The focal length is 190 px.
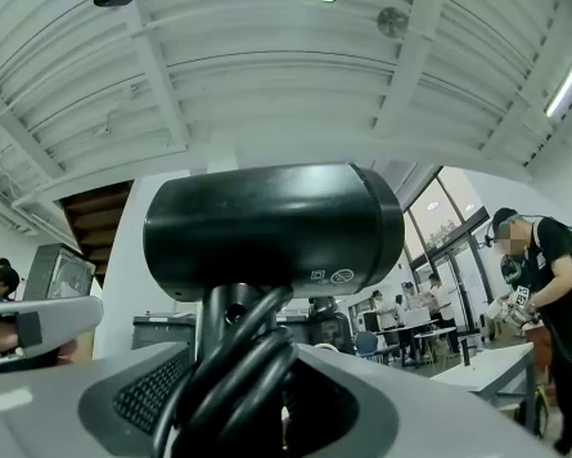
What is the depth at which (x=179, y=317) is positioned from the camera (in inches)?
42.46

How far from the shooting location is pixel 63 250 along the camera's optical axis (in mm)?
1173

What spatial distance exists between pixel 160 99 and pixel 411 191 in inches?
254.59

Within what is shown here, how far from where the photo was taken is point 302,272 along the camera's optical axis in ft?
0.355

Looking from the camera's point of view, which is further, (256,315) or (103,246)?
(103,246)

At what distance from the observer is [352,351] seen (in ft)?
4.026

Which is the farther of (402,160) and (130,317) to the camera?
(402,160)

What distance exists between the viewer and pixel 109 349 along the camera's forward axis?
82.5cm

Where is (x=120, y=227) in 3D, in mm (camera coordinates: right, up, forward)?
(-1430, 54, 1314)

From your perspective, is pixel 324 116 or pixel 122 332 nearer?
pixel 122 332

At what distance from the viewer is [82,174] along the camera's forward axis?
52.83 inches

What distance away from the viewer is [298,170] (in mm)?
116

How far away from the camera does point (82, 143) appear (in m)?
1.273

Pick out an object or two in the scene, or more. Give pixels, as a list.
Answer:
- cord [225, 404]

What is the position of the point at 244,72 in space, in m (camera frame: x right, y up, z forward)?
(-0.259, 1.253, 1.334)

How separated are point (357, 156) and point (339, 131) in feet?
1.019

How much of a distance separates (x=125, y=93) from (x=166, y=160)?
28.10 inches

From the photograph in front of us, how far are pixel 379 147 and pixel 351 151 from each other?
301mm
